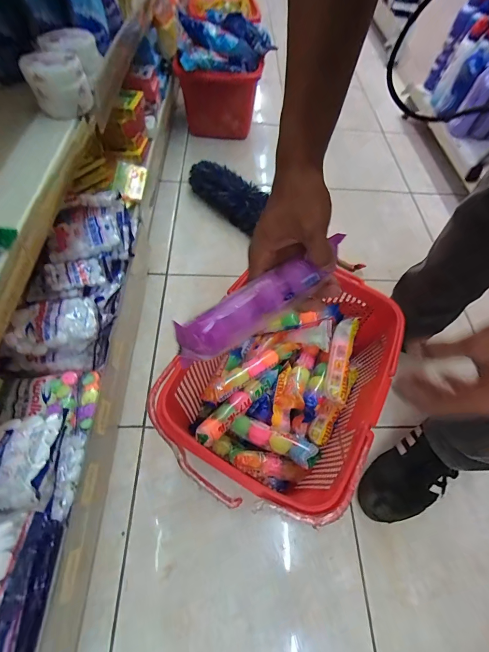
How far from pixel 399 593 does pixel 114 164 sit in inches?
41.17

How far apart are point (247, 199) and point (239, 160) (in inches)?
17.83

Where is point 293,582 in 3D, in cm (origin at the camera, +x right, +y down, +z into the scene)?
(8.1, 42.3, 50.4)

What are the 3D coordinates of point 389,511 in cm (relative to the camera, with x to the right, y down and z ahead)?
(25.2, 32.2, 53.0)

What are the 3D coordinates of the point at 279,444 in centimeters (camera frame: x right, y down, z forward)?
(6.0, 20.3, 52.5)

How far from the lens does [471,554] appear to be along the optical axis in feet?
1.77

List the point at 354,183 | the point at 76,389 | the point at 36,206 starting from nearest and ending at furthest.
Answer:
the point at 36,206, the point at 76,389, the point at 354,183

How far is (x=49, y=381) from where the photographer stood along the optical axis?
469 millimetres

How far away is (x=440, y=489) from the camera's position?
1.804 feet

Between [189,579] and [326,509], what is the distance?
0.974ft

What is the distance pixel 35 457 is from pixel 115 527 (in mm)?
244

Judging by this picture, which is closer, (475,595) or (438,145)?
(475,595)

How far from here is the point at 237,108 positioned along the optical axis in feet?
3.44

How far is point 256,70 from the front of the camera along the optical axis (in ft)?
3.17

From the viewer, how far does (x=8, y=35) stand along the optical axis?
1.587 ft

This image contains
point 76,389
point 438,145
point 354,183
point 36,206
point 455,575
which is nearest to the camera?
point 36,206

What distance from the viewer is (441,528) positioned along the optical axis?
21.64 inches

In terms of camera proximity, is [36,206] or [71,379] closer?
[36,206]

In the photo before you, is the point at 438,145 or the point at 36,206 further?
the point at 438,145

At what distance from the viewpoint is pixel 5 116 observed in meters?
0.54

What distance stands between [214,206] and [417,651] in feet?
3.36

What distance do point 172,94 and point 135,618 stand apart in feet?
4.64

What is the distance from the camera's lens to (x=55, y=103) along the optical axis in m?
0.46
